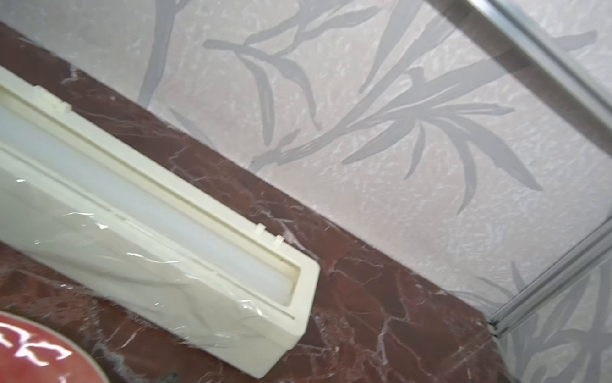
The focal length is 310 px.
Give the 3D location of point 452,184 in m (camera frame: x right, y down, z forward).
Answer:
(0.271, -0.011, 0.545)

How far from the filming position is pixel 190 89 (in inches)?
21.26

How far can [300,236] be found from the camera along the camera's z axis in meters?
0.480

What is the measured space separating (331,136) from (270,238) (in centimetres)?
27.0

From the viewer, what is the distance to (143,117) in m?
0.504

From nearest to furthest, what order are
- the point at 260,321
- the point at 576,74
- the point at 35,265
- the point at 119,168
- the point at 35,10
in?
the point at 260,321 → the point at 35,265 → the point at 119,168 → the point at 576,74 → the point at 35,10

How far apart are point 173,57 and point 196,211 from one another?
1.040 ft

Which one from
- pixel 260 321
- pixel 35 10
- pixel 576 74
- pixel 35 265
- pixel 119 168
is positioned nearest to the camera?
pixel 260 321

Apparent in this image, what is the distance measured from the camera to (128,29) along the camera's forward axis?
51.6cm

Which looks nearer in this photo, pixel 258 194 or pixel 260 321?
pixel 260 321

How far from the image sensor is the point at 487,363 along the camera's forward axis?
48.0 cm

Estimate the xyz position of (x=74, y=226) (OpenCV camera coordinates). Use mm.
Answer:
(-169, 25, 245)

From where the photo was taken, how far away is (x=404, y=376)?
37.0cm

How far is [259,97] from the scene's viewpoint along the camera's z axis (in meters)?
0.531

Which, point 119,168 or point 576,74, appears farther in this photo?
point 576,74

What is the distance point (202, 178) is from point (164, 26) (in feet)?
0.752

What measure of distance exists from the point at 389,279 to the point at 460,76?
32.8cm

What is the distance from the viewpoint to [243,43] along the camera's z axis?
1.646 ft

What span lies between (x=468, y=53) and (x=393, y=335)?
1.335 feet

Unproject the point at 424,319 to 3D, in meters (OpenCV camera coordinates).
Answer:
(0.196, 0.197, 0.481)

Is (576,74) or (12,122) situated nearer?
(12,122)

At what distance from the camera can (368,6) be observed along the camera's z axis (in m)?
0.455

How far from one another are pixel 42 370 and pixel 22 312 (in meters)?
0.060
